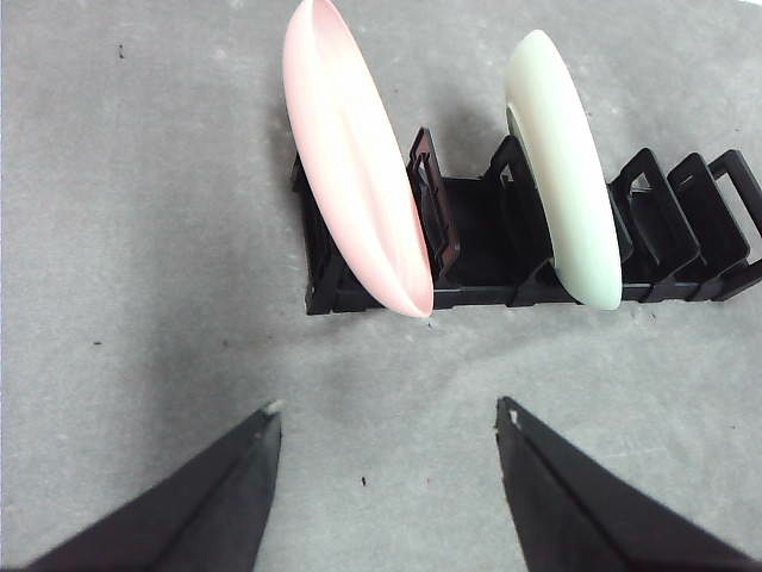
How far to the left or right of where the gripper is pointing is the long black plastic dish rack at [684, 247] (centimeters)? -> right: 22.9
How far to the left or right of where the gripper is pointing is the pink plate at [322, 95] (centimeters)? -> left: 3.4
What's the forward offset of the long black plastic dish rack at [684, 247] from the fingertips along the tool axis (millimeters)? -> 305
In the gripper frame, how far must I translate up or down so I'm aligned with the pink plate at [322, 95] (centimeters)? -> up: 6.6
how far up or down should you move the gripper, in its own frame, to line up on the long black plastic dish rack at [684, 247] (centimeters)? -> down: 4.9
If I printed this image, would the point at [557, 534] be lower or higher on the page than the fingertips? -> lower
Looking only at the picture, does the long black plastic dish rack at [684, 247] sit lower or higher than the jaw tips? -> higher
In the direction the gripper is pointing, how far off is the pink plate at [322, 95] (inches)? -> 6.7
